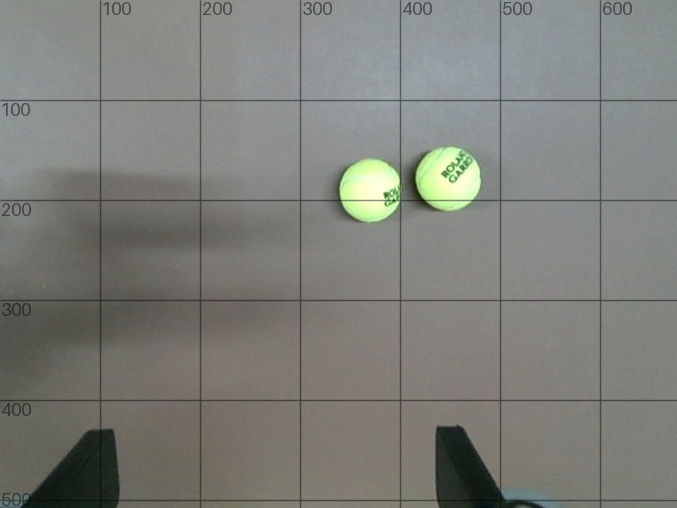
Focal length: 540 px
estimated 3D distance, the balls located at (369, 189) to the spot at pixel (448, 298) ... 18.0 cm
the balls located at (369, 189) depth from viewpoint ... 56.9 cm
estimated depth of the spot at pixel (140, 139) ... 61.1 cm
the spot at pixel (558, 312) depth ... 66.3 cm
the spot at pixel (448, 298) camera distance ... 65.8 cm
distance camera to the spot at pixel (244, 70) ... 59.7 cm
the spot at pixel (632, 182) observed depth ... 63.0 cm
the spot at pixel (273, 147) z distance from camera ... 61.7 cm
